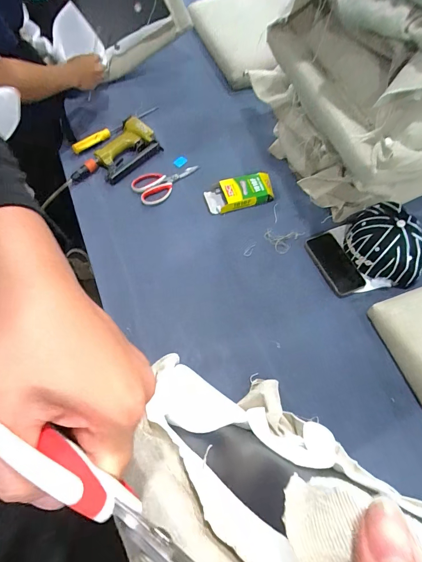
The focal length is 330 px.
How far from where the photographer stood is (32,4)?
0.921 m

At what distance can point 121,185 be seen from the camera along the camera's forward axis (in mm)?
880

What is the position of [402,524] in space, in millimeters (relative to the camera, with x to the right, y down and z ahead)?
(68, 86, 116)

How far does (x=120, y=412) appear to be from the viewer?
0.536ft

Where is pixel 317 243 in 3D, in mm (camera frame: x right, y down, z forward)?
(266, -93, 813)

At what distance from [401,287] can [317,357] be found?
274mm

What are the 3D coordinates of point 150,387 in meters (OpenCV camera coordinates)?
(-0.035, 0.062, 0.190)

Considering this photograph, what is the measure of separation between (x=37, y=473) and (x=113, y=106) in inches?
42.49

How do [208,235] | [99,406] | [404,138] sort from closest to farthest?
[99,406]
[404,138]
[208,235]

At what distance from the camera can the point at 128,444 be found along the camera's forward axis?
172 mm

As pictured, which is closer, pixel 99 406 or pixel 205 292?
pixel 99 406

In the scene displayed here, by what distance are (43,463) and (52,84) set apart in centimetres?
82.5

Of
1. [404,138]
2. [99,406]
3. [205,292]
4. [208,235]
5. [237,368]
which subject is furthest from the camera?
[208,235]

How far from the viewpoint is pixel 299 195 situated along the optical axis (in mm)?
851

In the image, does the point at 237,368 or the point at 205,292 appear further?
the point at 205,292

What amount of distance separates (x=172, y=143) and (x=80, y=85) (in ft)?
1.006

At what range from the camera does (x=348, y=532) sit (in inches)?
5.11

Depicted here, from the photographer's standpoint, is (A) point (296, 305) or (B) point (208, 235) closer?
(A) point (296, 305)

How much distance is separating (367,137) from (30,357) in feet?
2.025

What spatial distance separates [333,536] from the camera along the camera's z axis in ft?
0.432

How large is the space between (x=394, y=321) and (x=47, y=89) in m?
0.887

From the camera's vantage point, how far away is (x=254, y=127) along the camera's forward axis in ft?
3.340

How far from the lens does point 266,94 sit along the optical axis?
0.854m
